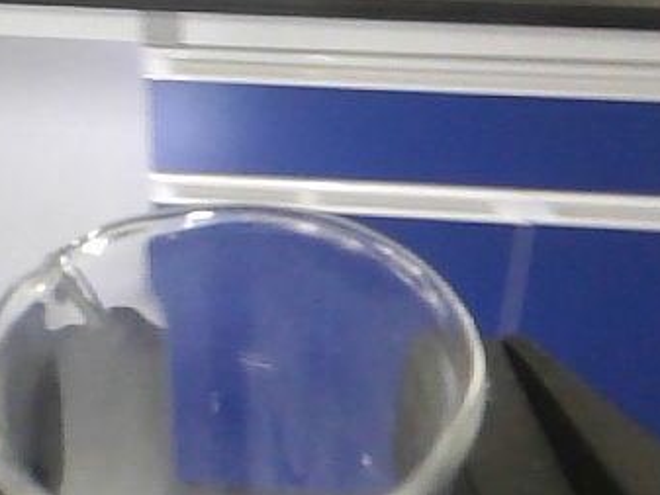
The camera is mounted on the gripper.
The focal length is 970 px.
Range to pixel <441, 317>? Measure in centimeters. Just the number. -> 11.4
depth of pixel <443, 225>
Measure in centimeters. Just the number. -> 100.8
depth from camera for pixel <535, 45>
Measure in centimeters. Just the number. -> 90.5
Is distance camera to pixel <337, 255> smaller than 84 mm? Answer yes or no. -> No.
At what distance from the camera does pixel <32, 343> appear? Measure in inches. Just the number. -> 4.4
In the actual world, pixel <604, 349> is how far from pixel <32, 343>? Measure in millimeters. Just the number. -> 1036
